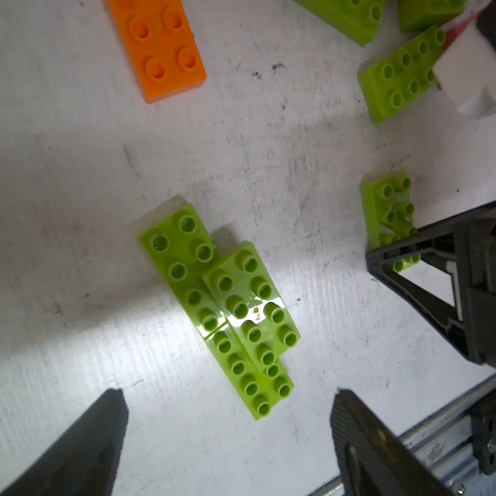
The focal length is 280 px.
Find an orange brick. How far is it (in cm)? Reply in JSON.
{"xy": [156, 46], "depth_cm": 12.5}
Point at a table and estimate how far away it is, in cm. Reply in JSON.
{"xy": [322, 215], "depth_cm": 17.7}
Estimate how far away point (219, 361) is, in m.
0.16
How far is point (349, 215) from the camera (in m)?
0.18
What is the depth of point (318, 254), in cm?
18.0
